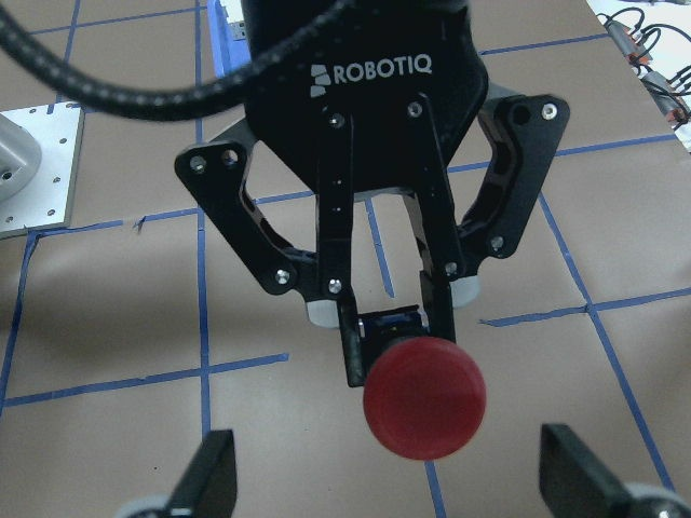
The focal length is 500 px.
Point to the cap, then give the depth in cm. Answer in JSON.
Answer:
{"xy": [423, 397], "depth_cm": 16.3}

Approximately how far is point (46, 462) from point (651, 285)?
0.745m

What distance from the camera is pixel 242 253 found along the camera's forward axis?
0.186 m

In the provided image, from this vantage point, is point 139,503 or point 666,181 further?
point 666,181

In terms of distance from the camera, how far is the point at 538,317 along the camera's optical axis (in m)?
0.613

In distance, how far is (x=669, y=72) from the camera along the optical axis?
2.850 ft

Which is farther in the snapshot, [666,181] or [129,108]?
[666,181]

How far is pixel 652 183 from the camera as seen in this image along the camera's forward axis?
704mm

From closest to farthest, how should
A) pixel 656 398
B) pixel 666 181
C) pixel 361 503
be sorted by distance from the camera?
1. pixel 361 503
2. pixel 656 398
3. pixel 666 181

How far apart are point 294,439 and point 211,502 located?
0.458 m

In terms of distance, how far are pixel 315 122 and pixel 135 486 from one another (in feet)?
1.701

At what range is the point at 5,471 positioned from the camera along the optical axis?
1.816ft

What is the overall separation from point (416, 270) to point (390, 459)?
0.234m

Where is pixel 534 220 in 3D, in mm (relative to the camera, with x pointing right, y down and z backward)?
(254, -52, -683)

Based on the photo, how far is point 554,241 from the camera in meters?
0.666

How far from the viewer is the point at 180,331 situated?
0.627m

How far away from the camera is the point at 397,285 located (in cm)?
64.4

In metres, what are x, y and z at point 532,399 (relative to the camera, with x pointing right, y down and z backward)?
(0.208, 0.159, -0.565)
